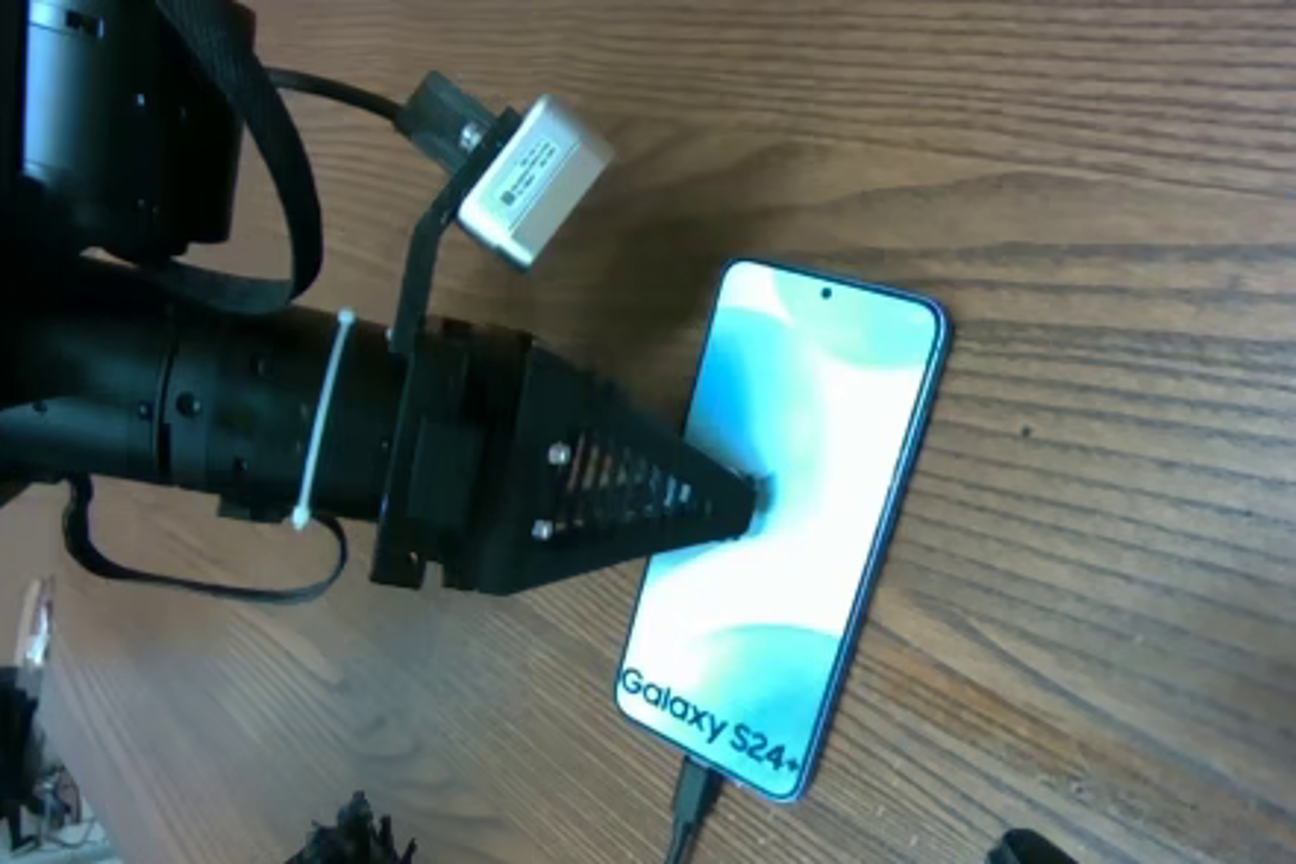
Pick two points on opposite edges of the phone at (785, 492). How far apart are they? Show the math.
Physical span ≈ 15.7 cm
Endpoints: (714, 764), (842, 281)
Span in pixels = sqrt((842 - 714)^2 + (764 - 281)^2) = 500 px
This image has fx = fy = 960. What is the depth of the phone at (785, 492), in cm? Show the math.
Depth = focal length * physical span / span in pixels = 960 * 15.7 / 500 = 30.1 cm
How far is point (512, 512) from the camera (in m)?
0.247
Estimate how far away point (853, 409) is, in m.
0.281
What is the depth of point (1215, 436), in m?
0.226
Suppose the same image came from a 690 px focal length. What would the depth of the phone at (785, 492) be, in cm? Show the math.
Depth = focal length * physical span / span in pixels = 690 * 15.7 / 500 = 21.7 cm
